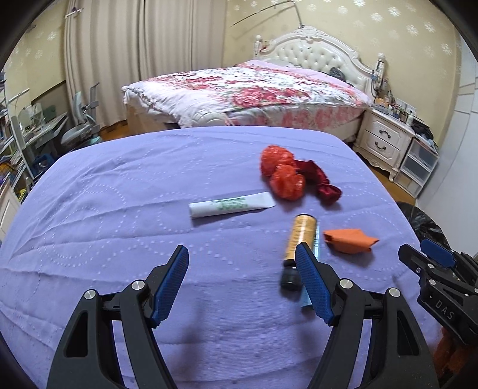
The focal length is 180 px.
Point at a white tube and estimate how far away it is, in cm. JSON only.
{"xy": [231, 204], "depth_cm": 19.2}
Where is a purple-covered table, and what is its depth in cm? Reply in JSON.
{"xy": [119, 209], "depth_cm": 19.3}
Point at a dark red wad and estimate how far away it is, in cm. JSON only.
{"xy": [321, 182], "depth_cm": 21.2}
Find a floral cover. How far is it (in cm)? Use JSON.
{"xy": [254, 89], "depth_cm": 64.3}
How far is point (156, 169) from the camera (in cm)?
25.2
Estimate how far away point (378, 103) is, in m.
1.272
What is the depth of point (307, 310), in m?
0.124
